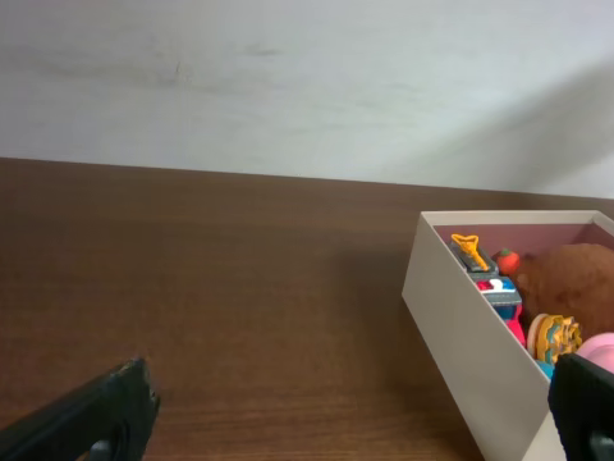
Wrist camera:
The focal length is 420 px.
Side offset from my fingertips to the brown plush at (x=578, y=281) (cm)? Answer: right 18.0
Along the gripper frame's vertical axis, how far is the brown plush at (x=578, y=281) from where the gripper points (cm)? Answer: down 11.1
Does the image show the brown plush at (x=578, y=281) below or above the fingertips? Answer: above
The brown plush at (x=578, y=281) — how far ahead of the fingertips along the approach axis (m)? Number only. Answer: 0.212
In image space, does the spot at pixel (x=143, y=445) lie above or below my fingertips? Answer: below
